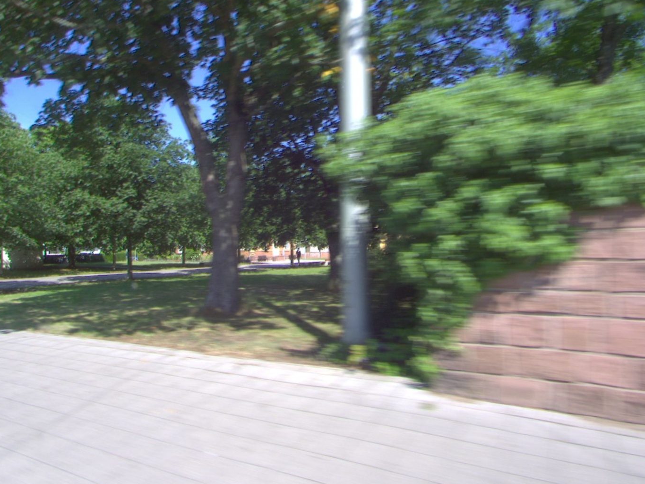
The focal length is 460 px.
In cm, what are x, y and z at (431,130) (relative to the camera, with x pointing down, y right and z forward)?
(-83, 84, 373)

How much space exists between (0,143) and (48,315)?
9706mm

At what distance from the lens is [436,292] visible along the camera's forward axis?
4059 mm

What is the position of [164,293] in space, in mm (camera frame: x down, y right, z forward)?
(1571, -5049, 14379)

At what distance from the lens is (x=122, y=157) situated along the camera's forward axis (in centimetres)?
2046

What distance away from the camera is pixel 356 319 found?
22.8 ft

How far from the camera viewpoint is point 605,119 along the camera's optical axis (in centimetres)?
337

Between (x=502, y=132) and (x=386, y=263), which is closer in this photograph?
(x=502, y=132)

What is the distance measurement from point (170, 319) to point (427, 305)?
5.91 metres

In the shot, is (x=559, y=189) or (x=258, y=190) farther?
(x=258, y=190)

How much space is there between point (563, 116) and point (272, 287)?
14109mm

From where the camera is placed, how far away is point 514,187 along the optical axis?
373 cm

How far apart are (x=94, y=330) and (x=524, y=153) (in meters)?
7.01

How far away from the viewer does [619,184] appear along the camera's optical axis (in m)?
3.49

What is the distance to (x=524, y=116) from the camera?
11.9 feet

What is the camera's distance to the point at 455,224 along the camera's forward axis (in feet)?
12.6

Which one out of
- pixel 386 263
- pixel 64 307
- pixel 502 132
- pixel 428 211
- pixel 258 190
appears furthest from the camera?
pixel 258 190

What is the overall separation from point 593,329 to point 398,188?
5.71ft

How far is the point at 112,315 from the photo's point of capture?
940 centimetres

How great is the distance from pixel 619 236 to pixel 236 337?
4.96 meters

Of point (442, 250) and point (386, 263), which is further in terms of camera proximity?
point (386, 263)

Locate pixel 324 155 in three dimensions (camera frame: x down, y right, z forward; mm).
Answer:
(-713, 7, 4020)

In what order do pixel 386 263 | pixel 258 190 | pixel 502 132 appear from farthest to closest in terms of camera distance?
pixel 258 190 > pixel 386 263 > pixel 502 132
